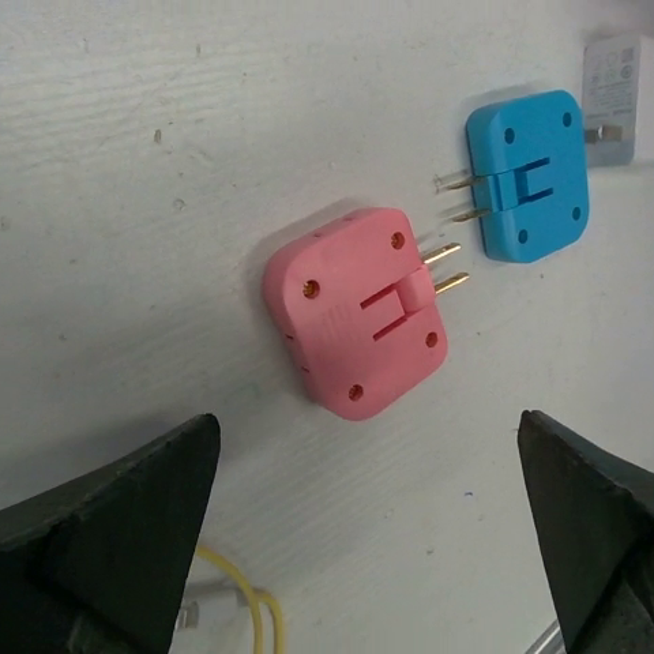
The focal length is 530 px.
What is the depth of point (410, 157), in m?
0.20
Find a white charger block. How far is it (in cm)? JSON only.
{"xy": [636, 100], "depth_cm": 22.5}
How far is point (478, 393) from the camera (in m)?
0.24
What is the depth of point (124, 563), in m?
0.09
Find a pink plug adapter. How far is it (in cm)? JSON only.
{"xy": [357, 311], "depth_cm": 17.5}
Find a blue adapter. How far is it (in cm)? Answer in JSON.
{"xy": [530, 176], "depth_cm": 21.2}
